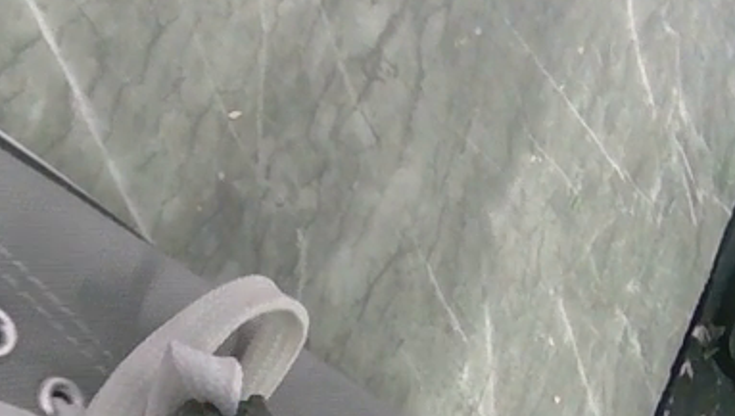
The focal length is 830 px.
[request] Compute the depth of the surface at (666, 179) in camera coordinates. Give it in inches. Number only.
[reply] 13.8
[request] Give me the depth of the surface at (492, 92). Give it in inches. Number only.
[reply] 10.8
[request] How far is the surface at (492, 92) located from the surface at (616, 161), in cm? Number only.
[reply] 7.6
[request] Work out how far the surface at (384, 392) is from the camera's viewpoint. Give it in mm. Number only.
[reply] 239
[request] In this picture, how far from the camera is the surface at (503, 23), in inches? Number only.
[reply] 11.0
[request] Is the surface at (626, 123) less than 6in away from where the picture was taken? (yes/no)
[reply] No.
